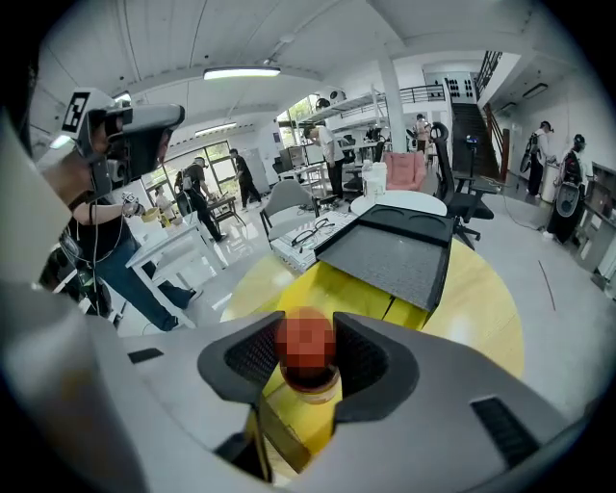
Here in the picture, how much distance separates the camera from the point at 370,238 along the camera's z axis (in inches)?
11.18

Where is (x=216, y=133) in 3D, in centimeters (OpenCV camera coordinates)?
(-353.5, -417.7, 426.2)

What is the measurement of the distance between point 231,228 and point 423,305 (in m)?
3.677

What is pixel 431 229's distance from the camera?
24.0cm

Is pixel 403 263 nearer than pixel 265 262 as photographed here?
Yes

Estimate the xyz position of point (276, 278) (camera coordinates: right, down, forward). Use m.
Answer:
(-0.076, 0.087, 0.340)

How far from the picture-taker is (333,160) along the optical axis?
2.360 metres

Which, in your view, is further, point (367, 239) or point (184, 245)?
point (184, 245)

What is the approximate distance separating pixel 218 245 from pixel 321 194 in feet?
8.258

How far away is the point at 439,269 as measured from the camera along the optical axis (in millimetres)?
177

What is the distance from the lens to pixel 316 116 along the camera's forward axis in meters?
2.683

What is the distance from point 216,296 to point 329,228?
5.500 feet

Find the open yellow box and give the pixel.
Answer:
[339,290]

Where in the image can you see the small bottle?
(310, 382)

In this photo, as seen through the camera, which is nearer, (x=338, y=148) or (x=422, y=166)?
(x=422, y=166)

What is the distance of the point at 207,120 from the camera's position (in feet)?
8.975

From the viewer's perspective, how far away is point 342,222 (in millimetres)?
425

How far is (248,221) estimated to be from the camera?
3.348 m

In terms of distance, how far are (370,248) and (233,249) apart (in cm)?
250.1
